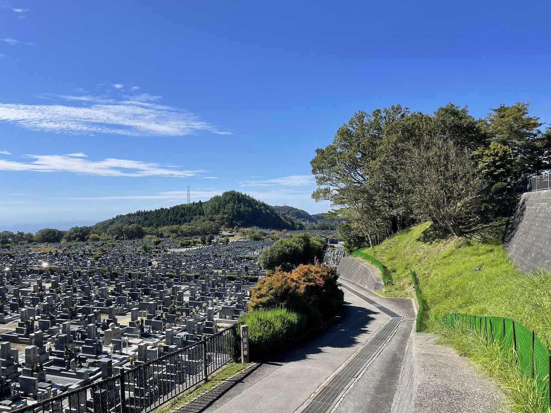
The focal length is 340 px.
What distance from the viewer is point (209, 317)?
1775 centimetres

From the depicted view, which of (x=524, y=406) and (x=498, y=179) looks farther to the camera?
(x=498, y=179)

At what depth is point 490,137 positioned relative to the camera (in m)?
29.4

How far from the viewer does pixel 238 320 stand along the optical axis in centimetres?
1138

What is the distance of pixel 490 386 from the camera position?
517 cm

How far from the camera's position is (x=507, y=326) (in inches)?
219

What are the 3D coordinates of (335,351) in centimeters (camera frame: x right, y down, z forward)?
(194, 473, 1107)

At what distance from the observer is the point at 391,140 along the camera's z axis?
26547 mm

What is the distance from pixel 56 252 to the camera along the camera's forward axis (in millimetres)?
60719

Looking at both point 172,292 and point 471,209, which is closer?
point 471,209

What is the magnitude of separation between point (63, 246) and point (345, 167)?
73.1m

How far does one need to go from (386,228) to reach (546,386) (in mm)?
34315

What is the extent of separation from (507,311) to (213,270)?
33.8 meters

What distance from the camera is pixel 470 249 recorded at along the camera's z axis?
61.6 ft

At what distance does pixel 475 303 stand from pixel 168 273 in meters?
31.8

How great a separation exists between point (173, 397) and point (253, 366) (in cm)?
248

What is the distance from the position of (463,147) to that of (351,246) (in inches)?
973

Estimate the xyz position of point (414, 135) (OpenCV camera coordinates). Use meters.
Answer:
(10.67, -5.46, 26.05)

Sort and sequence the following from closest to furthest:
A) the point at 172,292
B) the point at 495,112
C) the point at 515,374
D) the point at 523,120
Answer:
1. the point at 515,374
2. the point at 172,292
3. the point at 523,120
4. the point at 495,112

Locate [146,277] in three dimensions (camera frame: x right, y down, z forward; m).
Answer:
(-12.02, 6.64, 31.67)

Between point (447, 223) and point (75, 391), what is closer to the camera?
point (75, 391)

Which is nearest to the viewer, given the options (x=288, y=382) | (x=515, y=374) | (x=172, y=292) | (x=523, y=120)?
(x=515, y=374)

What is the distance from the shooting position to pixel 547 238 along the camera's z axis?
504 inches
